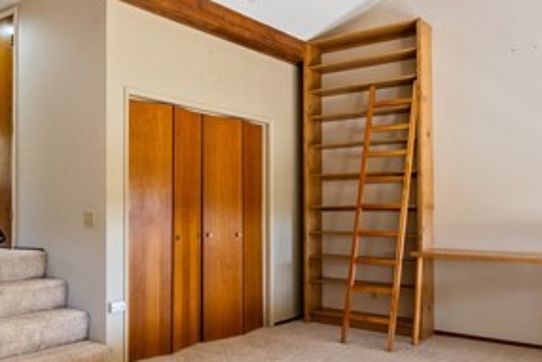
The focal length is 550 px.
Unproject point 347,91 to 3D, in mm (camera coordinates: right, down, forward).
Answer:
(716, -827, 5496)

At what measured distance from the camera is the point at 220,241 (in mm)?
4731

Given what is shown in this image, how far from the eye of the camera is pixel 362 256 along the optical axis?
509 centimetres

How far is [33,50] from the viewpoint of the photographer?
14.4ft

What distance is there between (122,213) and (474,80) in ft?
10.3

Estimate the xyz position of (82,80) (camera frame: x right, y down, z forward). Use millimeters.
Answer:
(-1360, -704, 3966)

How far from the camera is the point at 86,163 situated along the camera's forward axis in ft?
12.7

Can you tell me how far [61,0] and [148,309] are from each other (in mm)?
2405

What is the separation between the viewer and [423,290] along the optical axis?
479 cm

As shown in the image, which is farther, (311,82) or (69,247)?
(311,82)

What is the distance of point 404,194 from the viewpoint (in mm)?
4658

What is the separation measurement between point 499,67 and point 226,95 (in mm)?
2252

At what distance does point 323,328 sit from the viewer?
16.7ft

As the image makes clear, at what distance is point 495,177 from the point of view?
474cm

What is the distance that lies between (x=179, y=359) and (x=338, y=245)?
2176mm

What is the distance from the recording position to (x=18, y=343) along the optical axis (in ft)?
10.8

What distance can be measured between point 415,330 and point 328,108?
7.73 feet

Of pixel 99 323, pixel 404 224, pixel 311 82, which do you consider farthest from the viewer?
pixel 311 82

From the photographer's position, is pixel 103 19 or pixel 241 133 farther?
pixel 241 133

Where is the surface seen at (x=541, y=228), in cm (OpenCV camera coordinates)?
(211, 40, 449)

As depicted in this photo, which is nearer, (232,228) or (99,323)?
(99,323)

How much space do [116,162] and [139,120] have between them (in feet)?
1.35

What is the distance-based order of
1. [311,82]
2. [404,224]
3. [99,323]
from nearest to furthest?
[99,323], [404,224], [311,82]
